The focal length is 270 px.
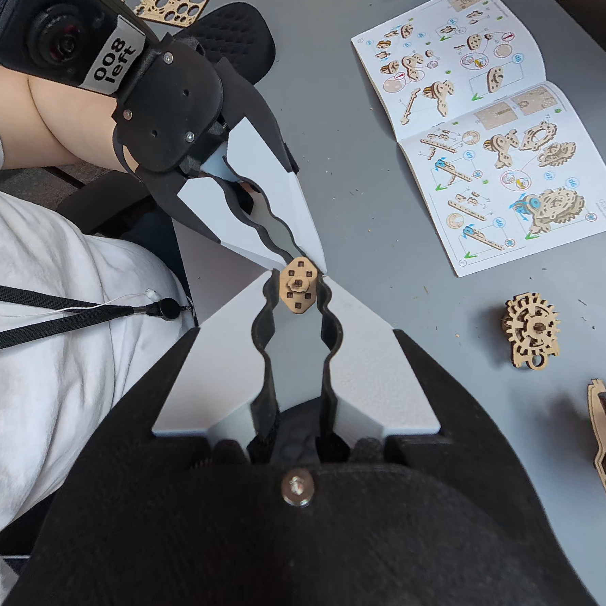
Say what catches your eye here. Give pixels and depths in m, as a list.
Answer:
- wooden hub [298,285]: 0.152 m

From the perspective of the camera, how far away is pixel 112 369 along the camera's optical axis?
32.1cm

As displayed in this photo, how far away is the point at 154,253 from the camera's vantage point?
0.485m

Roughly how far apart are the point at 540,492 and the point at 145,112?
373mm

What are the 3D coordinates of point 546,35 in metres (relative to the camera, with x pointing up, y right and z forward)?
(0.262, 0.237, 0.261)

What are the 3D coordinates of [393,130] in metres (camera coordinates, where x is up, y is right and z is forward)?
(0.182, 0.094, 0.282)

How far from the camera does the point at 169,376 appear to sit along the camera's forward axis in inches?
3.05

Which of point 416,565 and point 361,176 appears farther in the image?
point 361,176

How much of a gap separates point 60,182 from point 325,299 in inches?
76.41

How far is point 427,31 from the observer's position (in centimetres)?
28.6

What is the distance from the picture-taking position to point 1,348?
23.0 cm

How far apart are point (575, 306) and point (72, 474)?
1.029 feet

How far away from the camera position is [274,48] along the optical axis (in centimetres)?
33.4

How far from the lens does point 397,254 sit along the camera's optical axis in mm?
261

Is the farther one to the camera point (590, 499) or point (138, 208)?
point (138, 208)

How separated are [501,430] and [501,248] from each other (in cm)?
15.1

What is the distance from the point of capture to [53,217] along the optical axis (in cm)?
32.4

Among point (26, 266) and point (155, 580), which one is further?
point (26, 266)
